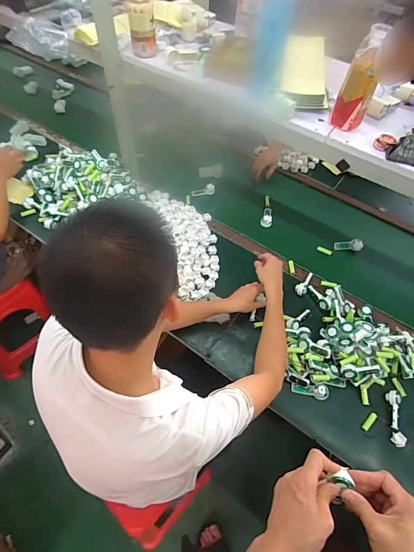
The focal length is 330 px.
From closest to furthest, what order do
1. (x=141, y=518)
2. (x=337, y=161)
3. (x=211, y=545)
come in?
(x=337, y=161)
(x=141, y=518)
(x=211, y=545)

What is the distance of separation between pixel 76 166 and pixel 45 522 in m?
1.433

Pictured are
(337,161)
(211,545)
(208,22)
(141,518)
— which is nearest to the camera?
(337,161)

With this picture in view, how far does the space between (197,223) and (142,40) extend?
0.554 metres

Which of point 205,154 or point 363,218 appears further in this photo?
point 363,218

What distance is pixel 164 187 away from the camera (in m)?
1.360

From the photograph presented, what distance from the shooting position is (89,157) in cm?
124.3

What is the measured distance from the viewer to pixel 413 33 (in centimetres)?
119.0

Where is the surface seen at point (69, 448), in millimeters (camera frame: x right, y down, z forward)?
(-259, 325, 616)

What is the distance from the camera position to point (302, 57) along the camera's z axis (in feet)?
2.892

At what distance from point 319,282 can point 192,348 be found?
0.463m

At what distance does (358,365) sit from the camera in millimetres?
865

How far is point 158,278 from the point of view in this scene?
437 millimetres

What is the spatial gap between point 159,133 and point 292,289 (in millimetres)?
776

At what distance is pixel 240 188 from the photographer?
131.6 cm

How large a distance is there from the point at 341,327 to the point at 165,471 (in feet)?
2.026

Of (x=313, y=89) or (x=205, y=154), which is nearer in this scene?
(x=313, y=89)

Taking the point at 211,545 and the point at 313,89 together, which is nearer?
the point at 313,89

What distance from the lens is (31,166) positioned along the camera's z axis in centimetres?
128.1

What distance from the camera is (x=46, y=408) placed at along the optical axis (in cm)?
61.1

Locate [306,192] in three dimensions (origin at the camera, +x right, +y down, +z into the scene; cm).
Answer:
(42.6, -35.6, 139.7)

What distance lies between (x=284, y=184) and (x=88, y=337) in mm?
1147

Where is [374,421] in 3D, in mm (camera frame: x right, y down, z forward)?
(427, 372, 832)
